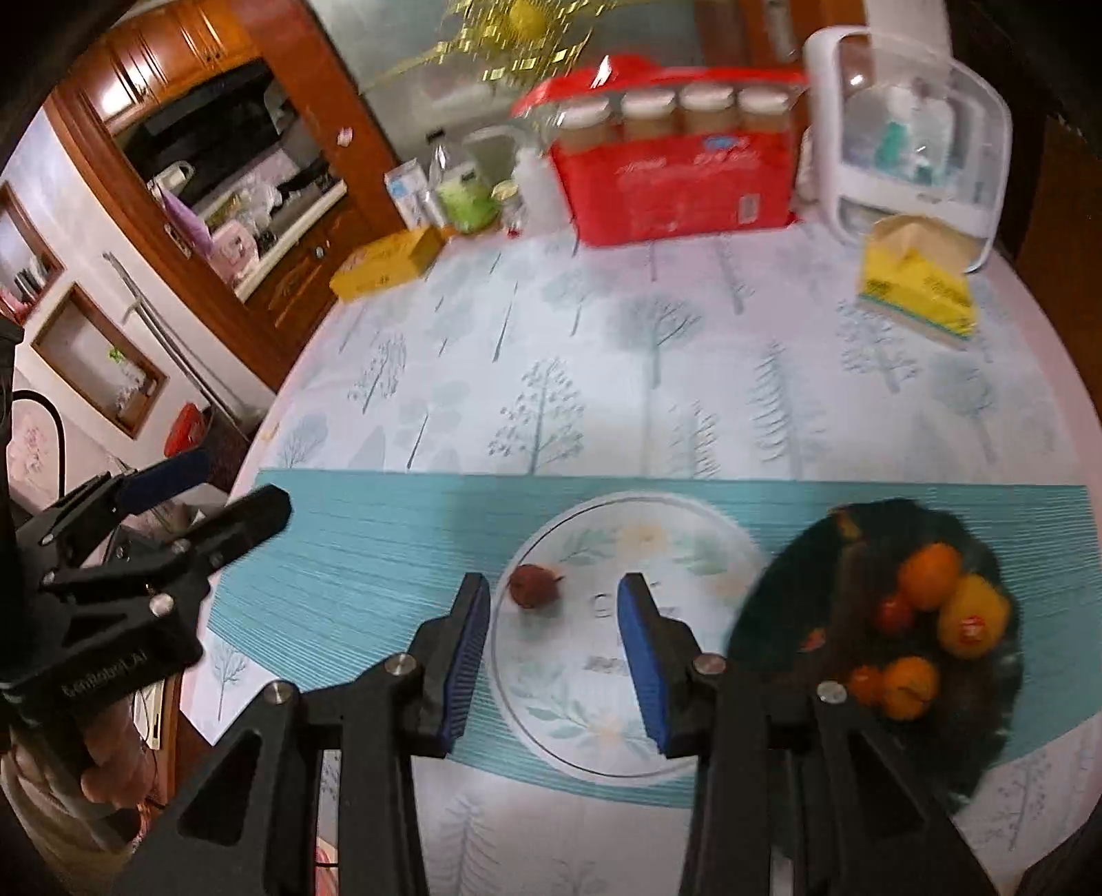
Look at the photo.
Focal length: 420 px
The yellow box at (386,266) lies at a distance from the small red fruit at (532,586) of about 54.1cm.
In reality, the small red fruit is 3.5cm wide.
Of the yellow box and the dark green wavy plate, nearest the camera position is the dark green wavy plate.
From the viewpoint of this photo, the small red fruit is 26.1cm away.
